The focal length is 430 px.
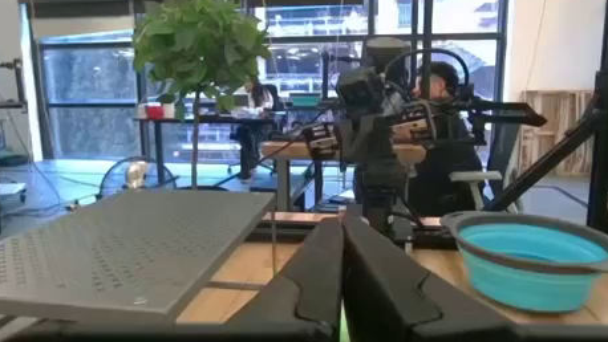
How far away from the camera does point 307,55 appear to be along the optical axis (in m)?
4.233

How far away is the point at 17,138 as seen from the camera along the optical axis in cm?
451.8

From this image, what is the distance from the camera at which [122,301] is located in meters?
0.289

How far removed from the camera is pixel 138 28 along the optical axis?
25.62 inches

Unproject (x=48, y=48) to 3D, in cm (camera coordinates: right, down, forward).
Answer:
(-300.7, -144.6, 500.4)

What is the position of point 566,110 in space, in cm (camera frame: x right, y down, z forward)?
(258.8, -59.7, 418.7)

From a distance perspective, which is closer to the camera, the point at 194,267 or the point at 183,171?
the point at 194,267

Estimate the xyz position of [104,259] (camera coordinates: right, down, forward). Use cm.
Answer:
(-16.5, 7.3, 35.7)

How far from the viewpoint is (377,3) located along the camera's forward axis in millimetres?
3977

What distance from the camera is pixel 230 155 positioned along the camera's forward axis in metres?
4.328

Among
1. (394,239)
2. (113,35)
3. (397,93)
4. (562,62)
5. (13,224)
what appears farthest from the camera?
(113,35)

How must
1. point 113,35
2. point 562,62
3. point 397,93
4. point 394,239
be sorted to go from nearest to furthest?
1. point 397,93
2. point 394,239
3. point 562,62
4. point 113,35

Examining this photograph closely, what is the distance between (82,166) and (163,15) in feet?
16.337

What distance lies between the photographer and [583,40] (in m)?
4.060

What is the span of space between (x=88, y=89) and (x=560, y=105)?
5.132 m

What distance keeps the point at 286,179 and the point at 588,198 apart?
154.7cm

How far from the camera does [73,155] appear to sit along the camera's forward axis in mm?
5175

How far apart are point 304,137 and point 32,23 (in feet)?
18.581

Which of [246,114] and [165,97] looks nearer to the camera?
[165,97]

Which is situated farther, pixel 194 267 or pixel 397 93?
pixel 397 93

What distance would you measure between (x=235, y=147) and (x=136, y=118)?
117.8cm

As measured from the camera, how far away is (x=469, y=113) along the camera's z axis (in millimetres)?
1978

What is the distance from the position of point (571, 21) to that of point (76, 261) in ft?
15.931
